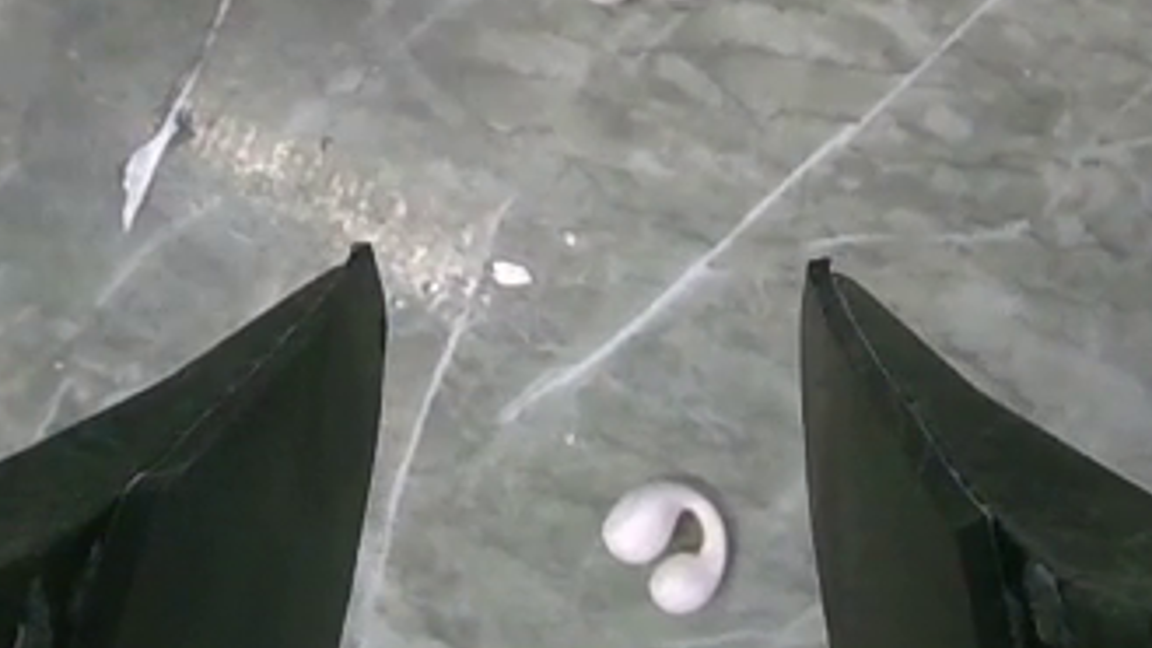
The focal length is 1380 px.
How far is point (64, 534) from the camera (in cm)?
7.8
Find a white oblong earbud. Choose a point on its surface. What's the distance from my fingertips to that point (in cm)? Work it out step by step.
Where the fingertips would meet: at (585, 304), depth ≈ 14.9 cm
White oblong earbud: at (646, 523), depth ≈ 28.8 cm
Forward = object depth − fingertip depth = 28.8 − 14.9 = 13.9 cm
Right of the fingertips ≈ 0.8 cm
Down from the fingertips ≈ 6.3 cm
Total distance = √(forward² + right² + down²) = √(13.9² + 0.8² + 6.3²) = 15.3 cm
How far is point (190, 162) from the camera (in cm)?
31.0
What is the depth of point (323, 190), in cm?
30.6
